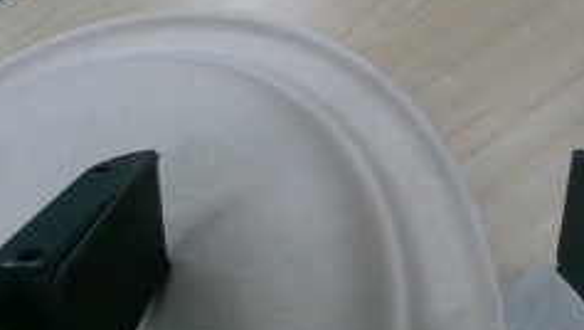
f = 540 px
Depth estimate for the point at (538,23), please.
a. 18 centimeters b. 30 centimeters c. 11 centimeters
a

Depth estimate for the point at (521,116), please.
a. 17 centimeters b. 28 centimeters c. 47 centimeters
a

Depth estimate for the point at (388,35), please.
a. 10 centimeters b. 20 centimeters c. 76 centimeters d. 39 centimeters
b

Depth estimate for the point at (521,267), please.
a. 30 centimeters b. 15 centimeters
b

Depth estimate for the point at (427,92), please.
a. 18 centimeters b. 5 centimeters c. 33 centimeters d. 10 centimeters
a

